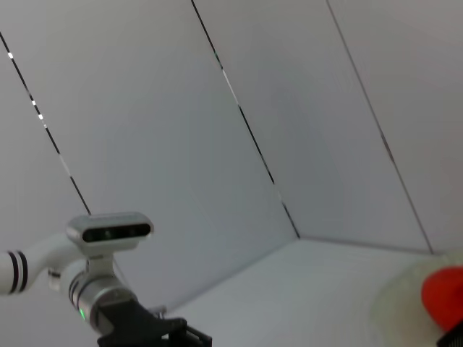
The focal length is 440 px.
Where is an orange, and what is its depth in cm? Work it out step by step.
Location: (445, 296)
Opposite edges: (442, 268), (442, 328)
Apparent span = 328 - 268 = 60 px
True span ≈ 6.4 cm
Distance = focal length × true span / apparent span = 440 × 6.4 / 60 = 46.9 cm
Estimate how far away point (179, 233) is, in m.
0.973
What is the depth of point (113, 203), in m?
0.918
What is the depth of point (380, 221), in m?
0.797
